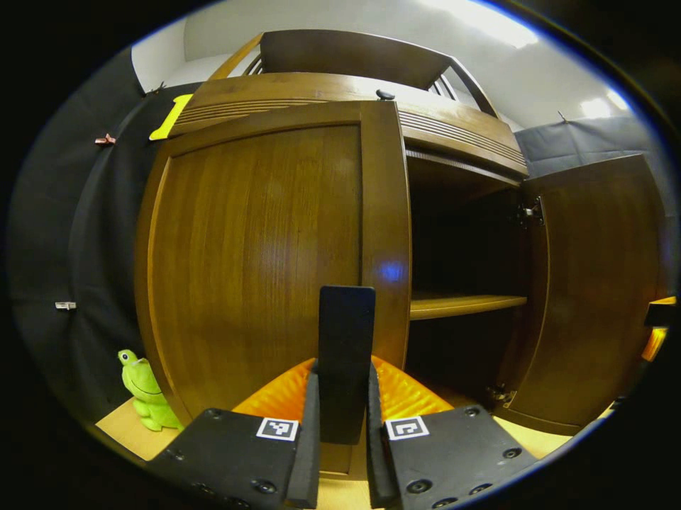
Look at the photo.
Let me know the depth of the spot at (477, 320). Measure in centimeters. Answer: approximately 40.7 cm
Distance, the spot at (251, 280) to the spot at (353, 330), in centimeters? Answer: approximately 9.9 cm
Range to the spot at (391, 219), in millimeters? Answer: approximately 163 mm
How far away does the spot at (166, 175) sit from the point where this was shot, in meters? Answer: approximately 0.189 m
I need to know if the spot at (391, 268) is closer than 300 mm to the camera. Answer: yep
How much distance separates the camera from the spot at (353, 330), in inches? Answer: approximately 4.8 in
